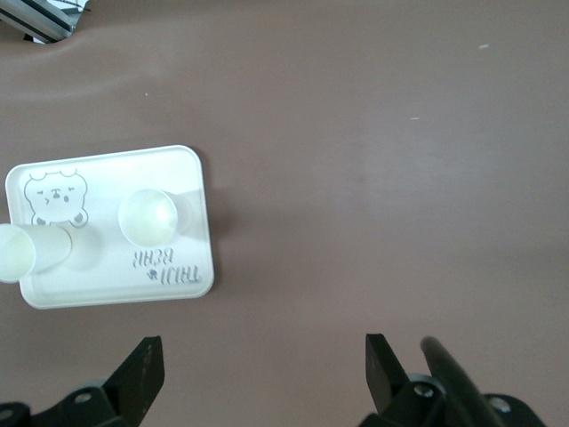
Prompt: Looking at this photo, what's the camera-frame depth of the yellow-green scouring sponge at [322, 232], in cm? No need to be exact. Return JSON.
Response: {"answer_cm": null}

